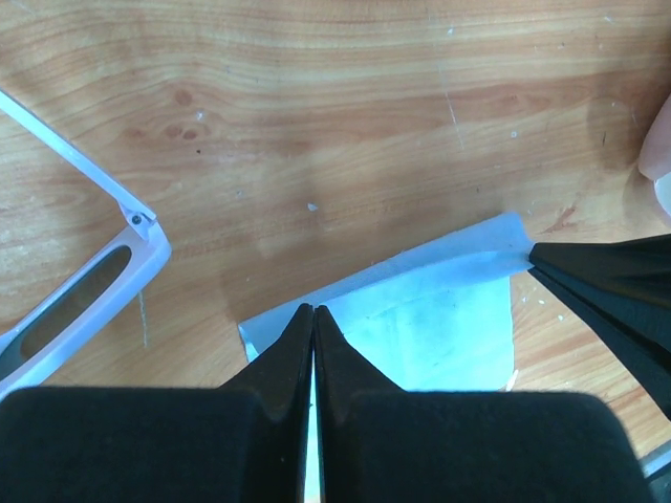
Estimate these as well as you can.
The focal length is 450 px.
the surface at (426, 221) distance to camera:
0.197 metres.
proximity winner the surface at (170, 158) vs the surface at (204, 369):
The surface at (170, 158).
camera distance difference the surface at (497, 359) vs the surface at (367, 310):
0.056 metres.
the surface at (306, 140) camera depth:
0.163 metres.
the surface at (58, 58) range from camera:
0.122 metres.
